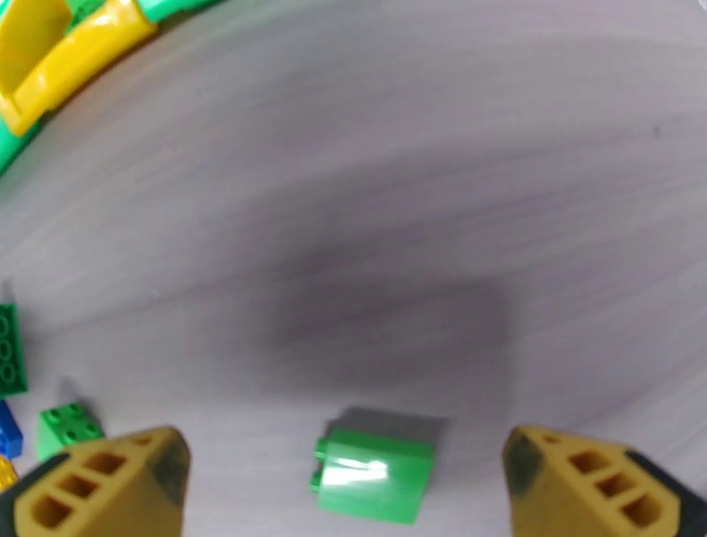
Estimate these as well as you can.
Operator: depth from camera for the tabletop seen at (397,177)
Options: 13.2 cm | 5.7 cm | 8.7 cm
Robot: 13.2 cm
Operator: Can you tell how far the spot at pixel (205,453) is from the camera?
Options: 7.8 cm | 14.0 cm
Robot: 14.0 cm
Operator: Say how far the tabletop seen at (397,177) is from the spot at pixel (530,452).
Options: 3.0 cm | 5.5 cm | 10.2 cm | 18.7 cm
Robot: 10.2 cm
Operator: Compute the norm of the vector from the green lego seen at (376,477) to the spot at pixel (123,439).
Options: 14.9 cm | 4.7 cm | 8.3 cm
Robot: 8.3 cm
